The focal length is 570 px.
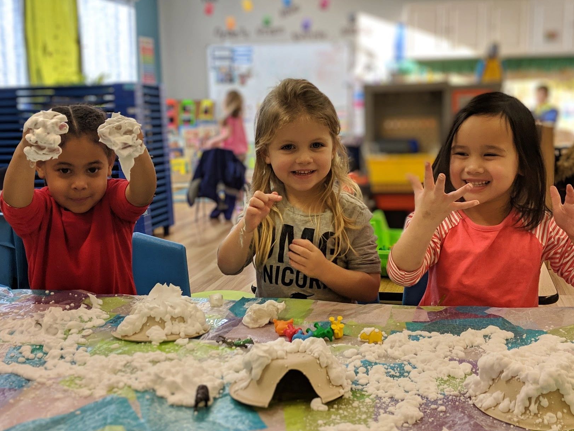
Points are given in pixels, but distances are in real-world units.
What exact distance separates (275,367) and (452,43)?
5824 millimetres

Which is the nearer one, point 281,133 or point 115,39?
point 281,133

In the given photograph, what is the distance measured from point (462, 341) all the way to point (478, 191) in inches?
13.1

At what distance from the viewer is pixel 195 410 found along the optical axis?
0.61 meters

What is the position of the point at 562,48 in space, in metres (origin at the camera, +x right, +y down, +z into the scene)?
(2.79, -1.69, 5.81)

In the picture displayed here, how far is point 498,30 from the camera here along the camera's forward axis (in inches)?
228

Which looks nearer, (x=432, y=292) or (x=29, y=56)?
(x=432, y=292)

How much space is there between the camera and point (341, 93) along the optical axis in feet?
20.5

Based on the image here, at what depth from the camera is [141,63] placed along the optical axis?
19.6 ft

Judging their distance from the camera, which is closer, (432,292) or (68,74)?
(432,292)

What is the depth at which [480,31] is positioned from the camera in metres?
5.81

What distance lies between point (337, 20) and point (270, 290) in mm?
5532

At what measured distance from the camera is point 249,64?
6323 mm

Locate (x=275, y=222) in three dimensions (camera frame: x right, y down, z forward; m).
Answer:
(-0.02, 0.01, 1.13)

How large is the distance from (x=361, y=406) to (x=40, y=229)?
29.1 inches

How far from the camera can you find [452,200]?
0.87 m

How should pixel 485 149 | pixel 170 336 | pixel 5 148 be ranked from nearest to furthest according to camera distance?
pixel 170 336 < pixel 485 149 < pixel 5 148

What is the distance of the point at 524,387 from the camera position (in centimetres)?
60

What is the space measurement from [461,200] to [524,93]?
5543 millimetres

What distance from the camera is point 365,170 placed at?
11.4ft

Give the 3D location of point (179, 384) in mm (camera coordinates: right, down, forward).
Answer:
(-121, 190, 649)

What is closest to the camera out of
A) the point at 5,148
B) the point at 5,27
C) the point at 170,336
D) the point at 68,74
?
the point at 170,336

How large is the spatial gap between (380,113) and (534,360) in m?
2.46
